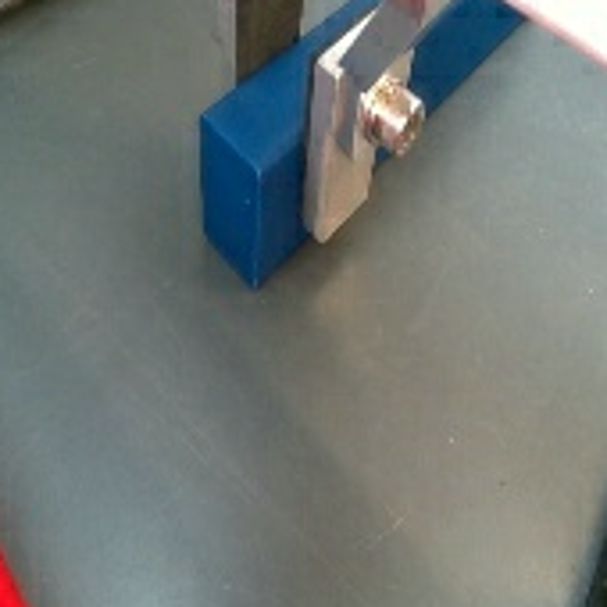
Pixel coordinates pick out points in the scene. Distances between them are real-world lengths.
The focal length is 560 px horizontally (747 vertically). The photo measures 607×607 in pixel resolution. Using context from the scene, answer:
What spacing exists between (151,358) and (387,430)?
0.06 meters

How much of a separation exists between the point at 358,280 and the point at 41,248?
0.09m

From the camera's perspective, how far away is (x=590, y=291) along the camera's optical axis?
0.15m

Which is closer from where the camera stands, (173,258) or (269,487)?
(269,487)

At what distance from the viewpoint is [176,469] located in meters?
0.12

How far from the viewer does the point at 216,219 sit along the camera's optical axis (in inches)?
5.56

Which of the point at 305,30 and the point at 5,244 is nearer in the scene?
the point at 5,244

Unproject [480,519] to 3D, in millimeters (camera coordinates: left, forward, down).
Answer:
(-37, 123, 34)

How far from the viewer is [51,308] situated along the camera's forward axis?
0.14 metres

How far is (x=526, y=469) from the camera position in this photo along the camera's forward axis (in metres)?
0.13

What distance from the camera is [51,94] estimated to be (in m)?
0.17

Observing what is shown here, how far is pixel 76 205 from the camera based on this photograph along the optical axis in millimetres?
152

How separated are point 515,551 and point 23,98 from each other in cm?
16.8

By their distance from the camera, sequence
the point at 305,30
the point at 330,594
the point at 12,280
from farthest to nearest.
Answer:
the point at 305,30 → the point at 12,280 → the point at 330,594

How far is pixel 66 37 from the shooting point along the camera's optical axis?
0.614ft

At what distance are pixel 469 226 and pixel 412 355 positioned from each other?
40 mm

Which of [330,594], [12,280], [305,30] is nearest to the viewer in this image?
[330,594]

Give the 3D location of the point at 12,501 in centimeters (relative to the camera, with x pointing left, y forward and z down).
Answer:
(6.1, 11.4, 3.1)

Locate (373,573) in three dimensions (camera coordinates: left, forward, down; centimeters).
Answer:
(-1.4, 11.6, 4.1)

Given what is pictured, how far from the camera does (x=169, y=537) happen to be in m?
0.11

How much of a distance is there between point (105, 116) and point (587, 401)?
147mm

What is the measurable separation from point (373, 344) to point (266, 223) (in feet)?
0.12

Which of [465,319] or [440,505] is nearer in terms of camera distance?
[440,505]
